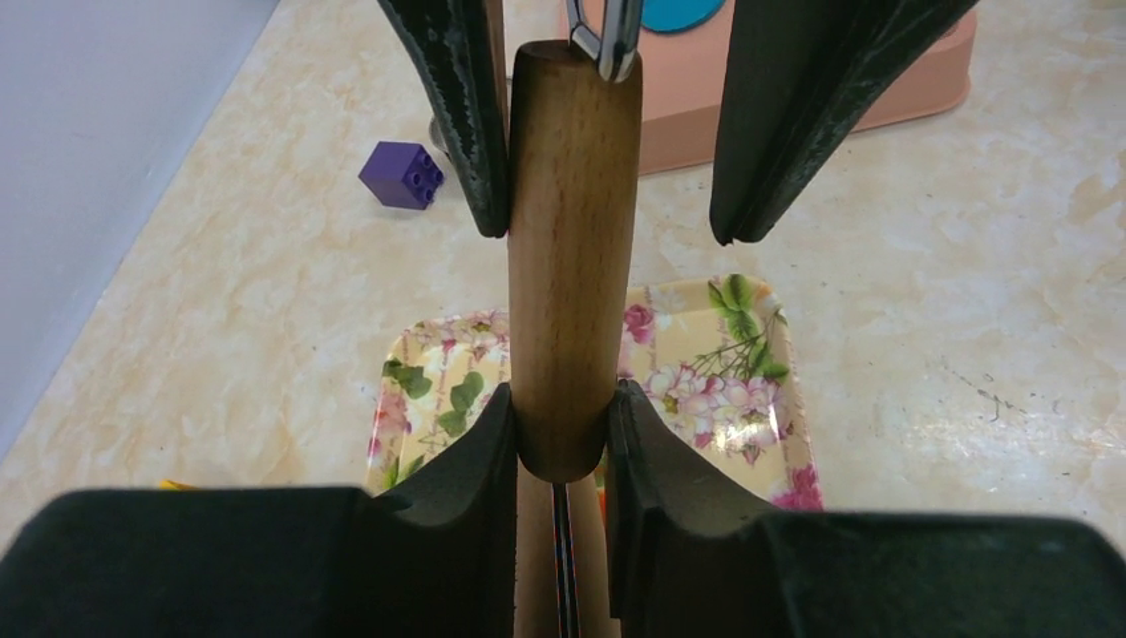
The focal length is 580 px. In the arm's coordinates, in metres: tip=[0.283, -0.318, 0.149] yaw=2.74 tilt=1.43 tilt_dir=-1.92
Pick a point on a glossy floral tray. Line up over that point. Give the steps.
Glossy floral tray: at (705, 355)
Going straight down, the gripper lands at: (674, 507)
Error right in the picture: about 0.023 m
Error up in the picture: about 0.069 m
Picture right, in the arm's axes = (cos(yaw), sin(yaw)) = (cos(2.74), sin(2.74)) = (-0.920, 0.391)
Picture up, in the arm's axes = (-sin(yaw), cos(yaw)) = (-0.391, -0.920)
Move = error right * picture right + error up * picture up = 0.023 * (-0.920, 0.391) + 0.069 * (-0.391, -0.920) = (-0.048, -0.054) m
Target = tip + move = (0.283, -0.318) + (-0.048, -0.054) = (0.235, -0.372) m
Distance to move = sqrt((-0.048)^2 + (-0.054)^2) = 0.072 m
Lined up already (within 0.02 m)? 0.072 >= 0.02, so no
